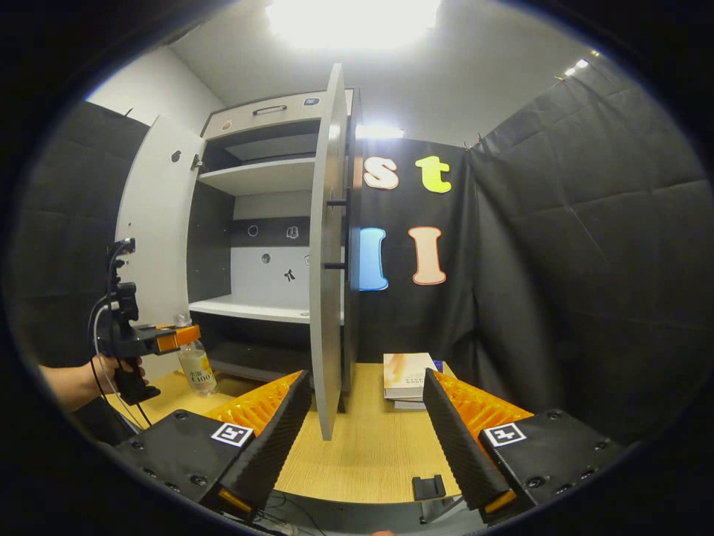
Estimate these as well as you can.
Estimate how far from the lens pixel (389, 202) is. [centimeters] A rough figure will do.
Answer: Looks like 107 centimeters.
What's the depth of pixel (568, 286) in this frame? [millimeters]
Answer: I'd estimate 522 millimeters.
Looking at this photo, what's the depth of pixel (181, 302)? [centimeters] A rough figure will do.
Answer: Estimated at 58 centimeters.
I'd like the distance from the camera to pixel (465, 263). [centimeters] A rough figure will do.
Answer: 109 centimeters from the camera.
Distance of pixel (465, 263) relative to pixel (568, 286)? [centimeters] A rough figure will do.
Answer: 59 centimeters
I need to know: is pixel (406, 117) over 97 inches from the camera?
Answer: no
